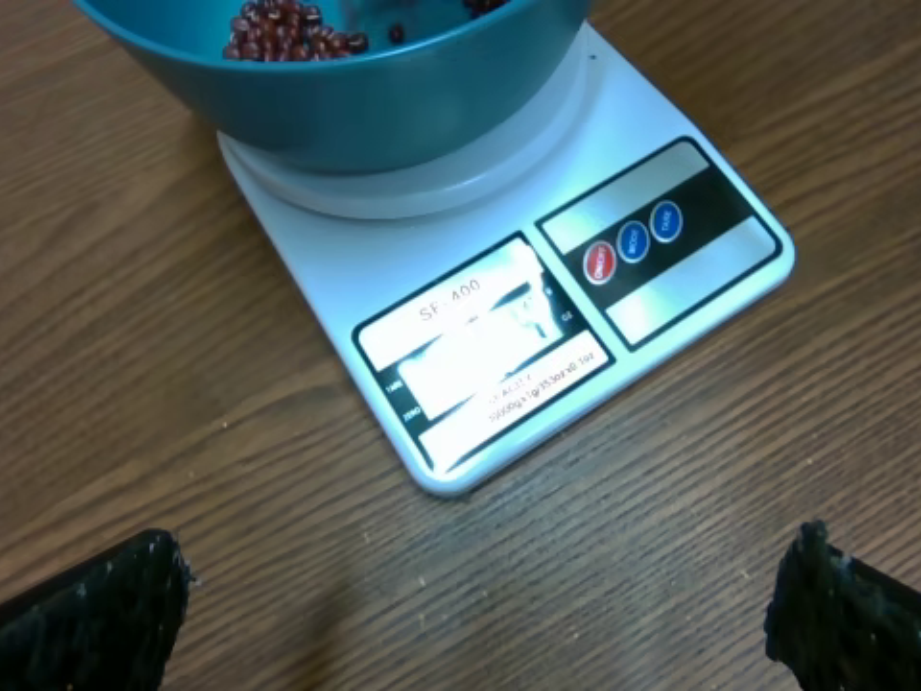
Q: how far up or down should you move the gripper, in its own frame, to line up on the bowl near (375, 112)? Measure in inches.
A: Up by 2.2in.
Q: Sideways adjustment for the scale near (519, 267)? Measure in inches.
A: Right by 0.4in.
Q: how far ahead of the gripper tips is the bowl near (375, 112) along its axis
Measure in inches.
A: 3.9in.
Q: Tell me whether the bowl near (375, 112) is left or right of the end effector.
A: Left.
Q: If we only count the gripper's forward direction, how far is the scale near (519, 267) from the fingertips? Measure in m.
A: 0.129m.
